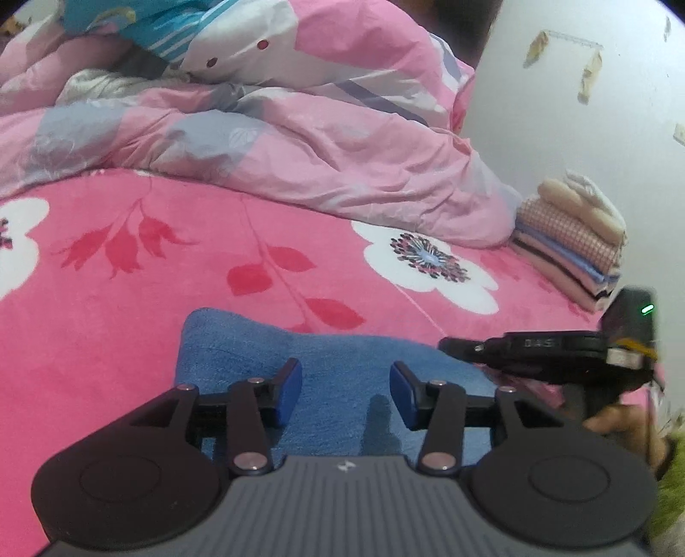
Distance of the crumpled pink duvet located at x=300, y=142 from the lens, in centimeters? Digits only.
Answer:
49.1
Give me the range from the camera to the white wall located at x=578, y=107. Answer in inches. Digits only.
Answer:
45.3
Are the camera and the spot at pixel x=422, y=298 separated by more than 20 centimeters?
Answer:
Yep.
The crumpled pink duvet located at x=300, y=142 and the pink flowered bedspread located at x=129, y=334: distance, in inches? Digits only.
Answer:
16.7
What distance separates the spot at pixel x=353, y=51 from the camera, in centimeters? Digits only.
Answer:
48.6
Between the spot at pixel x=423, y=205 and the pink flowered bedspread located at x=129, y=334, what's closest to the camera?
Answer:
pink flowered bedspread located at x=129, y=334
